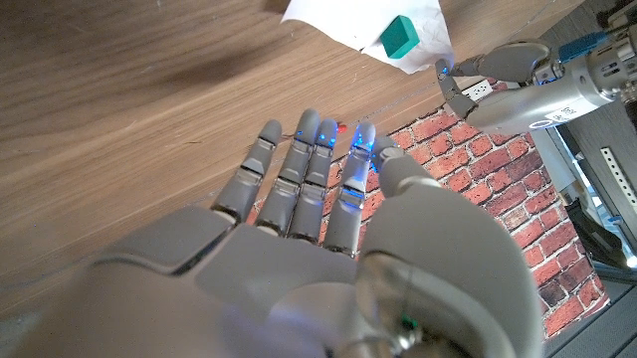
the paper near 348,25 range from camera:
195 mm
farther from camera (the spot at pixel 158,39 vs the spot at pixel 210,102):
the spot at pixel 210,102
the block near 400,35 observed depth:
219 mm
